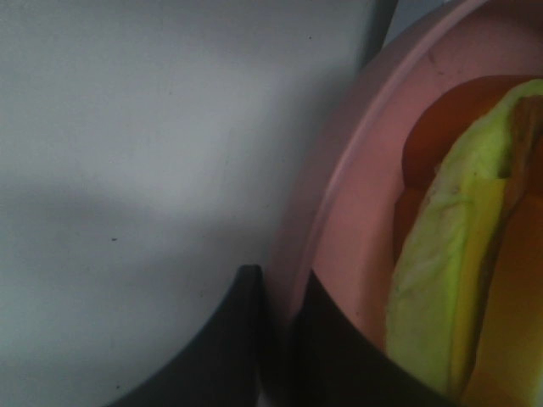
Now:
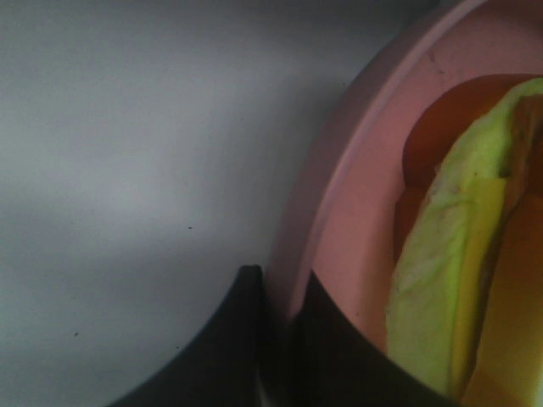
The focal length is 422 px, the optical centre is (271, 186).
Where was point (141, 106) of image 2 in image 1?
[15, 85]
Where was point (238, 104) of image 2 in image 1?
[159, 74]
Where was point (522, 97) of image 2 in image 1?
moved
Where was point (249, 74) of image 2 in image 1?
[168, 33]
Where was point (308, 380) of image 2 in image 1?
on the gripper
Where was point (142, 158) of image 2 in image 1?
[28, 153]
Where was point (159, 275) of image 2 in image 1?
[74, 300]
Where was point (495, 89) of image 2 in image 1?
moved
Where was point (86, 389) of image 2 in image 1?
out of view
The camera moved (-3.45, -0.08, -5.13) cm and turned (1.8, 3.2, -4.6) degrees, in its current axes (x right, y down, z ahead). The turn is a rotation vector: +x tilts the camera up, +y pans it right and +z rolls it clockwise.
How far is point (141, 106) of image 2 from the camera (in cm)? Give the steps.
Match in image 1: (15, 85)
Lens distortion: small
Without the rotation = (15, 85) rotated by (-1.8, -3.2, 4.6) degrees = (-7, 74)
Disparity in x = -7 - 141 = -148 px
Pixels from centre = -7 - 271 = -278 px
Depth = (focal length * move right - pixels from centre * move ahead) / disparity = (422 * (-3.45) - (-278) * (-5.13)) / (-148) = (-1455.9 - 1426.14) / (-148) = -2882.04 / (-148) = 19.5 cm
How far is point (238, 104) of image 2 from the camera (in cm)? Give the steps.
Match in image 1: (159, 74)
Lens distortion: small
Without the rotation = (159, 74) rotated by (-1.8, -3.2, 4.6) degrees = (143, 77)
Disparity in x = 143 - 238 = -95 px
Pixels from centre = 143 - 271 = -128 px
Depth = (focal length * move right - pixels from centre * move ahead) / disparity = (422 * (-3.45) - (-128) * (-5.13)) / (-95) = (-1455.9 - 656.64) / (-95) = -2112.54 / (-95) = 22.2 cm
